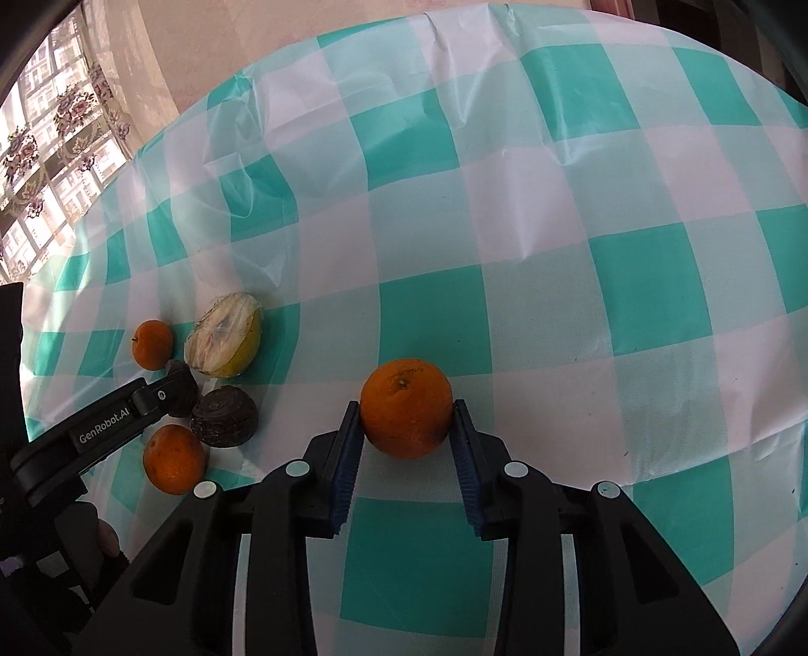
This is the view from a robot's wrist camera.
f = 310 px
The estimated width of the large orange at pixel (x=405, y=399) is 33 millimeters.
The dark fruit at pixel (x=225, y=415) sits 131 millimeters from the camera.
